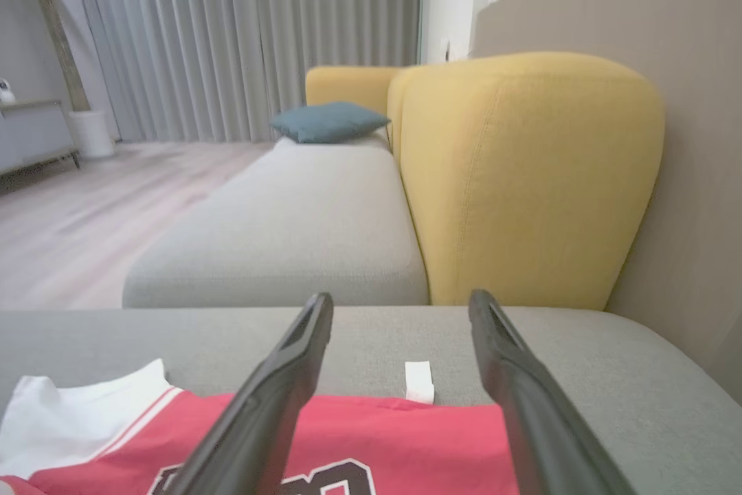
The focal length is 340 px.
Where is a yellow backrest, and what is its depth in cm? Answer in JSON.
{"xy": [527, 129], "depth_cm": 44.0}
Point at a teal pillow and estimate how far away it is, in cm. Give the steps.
Location: (332, 122)
Edge pixels: (278, 130), (384, 115)
Size in the image = sqrt((384 - 278)^2 + (130 - 115)^2) = 107 px
Actual size: about 51.4 cm
Distance = focal length * actual size / size in the image = 340 * 51.4 / 107 = 163.3 cm
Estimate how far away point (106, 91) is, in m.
3.13
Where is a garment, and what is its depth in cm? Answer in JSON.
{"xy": [100, 438], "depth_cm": 26.8}
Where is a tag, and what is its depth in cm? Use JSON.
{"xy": [418, 370], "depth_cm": 34.6}
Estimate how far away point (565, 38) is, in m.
0.76
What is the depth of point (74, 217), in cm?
165.9
